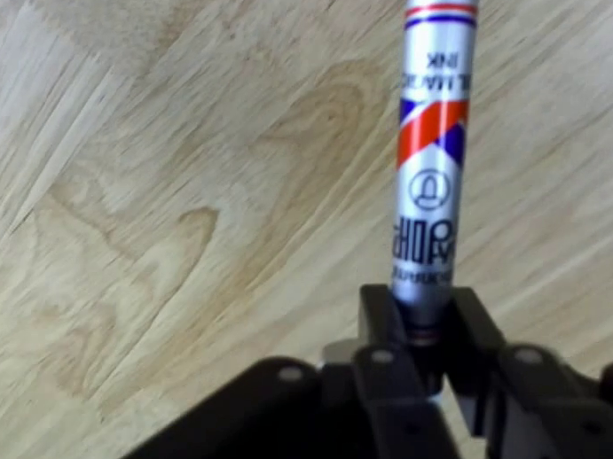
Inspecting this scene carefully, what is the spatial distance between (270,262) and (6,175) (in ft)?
0.407

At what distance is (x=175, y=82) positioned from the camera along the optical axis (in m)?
0.267

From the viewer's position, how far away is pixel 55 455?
0.378 m

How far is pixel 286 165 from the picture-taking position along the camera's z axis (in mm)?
284

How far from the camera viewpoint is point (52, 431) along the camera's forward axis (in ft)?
1.209

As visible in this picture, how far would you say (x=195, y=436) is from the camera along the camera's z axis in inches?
4.00

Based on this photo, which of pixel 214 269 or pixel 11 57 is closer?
pixel 11 57

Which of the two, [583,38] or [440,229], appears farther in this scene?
[583,38]

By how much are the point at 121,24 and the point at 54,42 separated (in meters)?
0.029

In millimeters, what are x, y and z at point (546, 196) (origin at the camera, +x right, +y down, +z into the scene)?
(106, -15, 288)

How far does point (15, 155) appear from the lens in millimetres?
285

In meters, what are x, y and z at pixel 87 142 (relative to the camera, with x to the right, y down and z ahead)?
(-0.094, -0.037, 0.281)

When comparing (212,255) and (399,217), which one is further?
(212,255)

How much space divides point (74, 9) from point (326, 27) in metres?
0.097

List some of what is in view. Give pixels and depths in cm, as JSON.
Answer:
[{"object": "marker", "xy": [431, 144], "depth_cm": 14.4}]

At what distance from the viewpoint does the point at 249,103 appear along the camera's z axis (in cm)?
27.1

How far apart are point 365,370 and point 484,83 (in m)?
0.176

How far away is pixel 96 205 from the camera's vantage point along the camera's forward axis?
29.6cm
